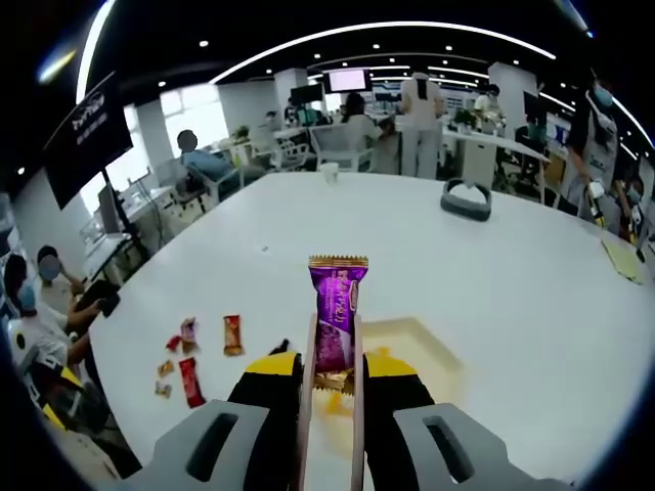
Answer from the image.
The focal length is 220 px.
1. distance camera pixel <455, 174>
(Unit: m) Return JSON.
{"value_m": 2.25}
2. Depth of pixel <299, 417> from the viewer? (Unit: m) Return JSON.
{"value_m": 0.06}
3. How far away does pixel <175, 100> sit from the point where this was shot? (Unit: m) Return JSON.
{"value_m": 2.92}
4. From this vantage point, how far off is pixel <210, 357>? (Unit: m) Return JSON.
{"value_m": 0.31}
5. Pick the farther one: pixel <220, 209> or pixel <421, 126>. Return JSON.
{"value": "pixel <421, 126>"}
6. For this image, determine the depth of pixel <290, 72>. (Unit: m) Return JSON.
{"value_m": 4.28}
